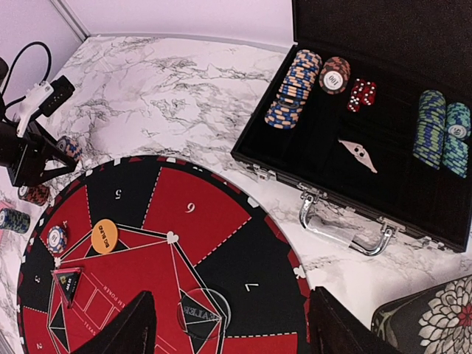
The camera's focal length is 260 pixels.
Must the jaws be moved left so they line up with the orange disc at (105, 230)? yes
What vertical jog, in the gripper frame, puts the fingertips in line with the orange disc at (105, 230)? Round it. It's 12 cm down.
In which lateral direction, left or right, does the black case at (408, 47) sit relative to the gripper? Right for the black case at (408, 47).
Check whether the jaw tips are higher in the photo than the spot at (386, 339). Yes.
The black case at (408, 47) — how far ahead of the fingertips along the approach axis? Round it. 23 cm from the fingertips.
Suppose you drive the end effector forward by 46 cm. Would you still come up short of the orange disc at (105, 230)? no
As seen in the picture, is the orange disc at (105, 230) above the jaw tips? Yes.
